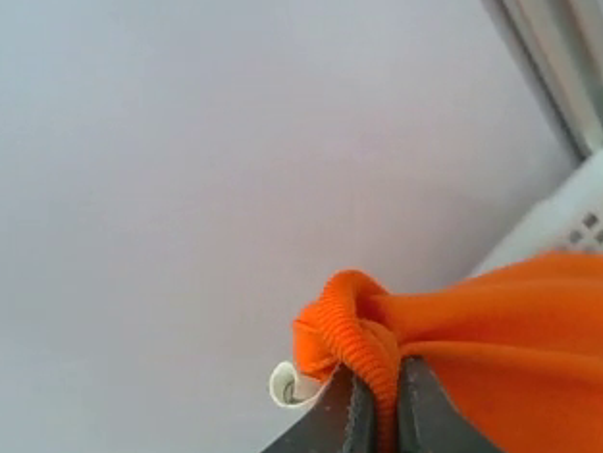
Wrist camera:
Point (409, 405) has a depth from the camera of 11 centimetres.
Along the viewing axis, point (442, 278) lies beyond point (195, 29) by 15 centimetres.
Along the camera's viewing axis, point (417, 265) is 37 centimetres out.
